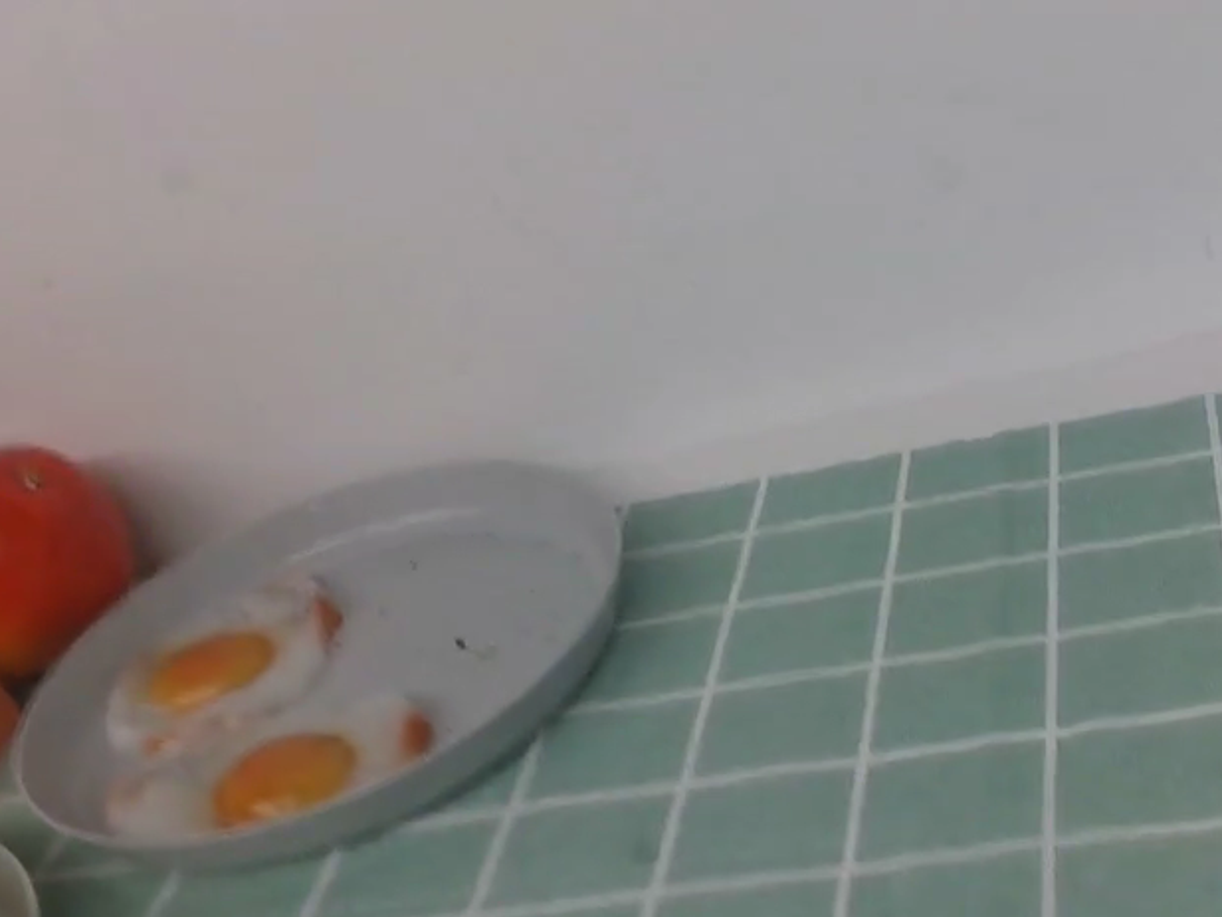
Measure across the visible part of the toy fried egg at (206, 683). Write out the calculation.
Physical size ≈ 7.7 cm
Opposite edges: (111, 739), (337, 608)
Apparent size = √((337 − 111)² + (739 − 608)²) = 261 px
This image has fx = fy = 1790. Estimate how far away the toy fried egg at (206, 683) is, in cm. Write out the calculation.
Distance from the camera = focal length × physical size ÷ apparent size = 1790 × 7.7 ÷ 261 = 52.8 cm
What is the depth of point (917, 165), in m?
0.55
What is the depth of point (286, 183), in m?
0.56
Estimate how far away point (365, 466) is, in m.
0.62
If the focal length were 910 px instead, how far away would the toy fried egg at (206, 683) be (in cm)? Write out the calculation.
Distance from the camera = focal length × physical size ÷ apparent size = 910 × 7.7 ÷ 261 = 26.8 cm
